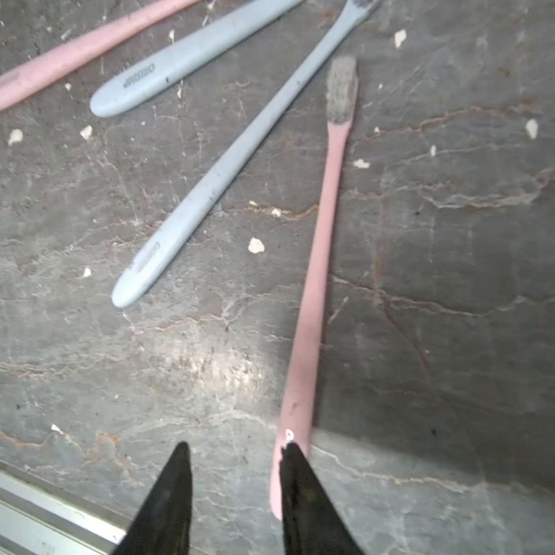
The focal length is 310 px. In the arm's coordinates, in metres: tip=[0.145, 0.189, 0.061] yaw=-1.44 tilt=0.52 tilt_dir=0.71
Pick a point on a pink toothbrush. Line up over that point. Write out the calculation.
Pink toothbrush: at (296, 413)
Where the gripper would land: (277, 389)
Error right in the image ≈ 0.009 m
Error up in the image ≈ -0.008 m
Image right, in the arm's axes = (cos(yaw), sin(yaw)) = (cos(-1.44), sin(-1.44)) = (0.130, -0.991)
Image up, in the arm's axes = (-sin(yaw), cos(yaw)) = (0.991, 0.130)
Move = error right · image right + error up · image up = 0.009 · (0.130, -0.991) + (-0.008) · (0.991, 0.130) = (-0.007, -0.010) m
Goal = tip + move = (0.145, 0.189) + (-0.007, -0.010) = (0.138, 0.179) m
Distance to move = √((-0.007)² + (-0.010)²) = 0.012 m
Lined up before the move (within 0.02 m)? 0.012 < 0.02, so yes
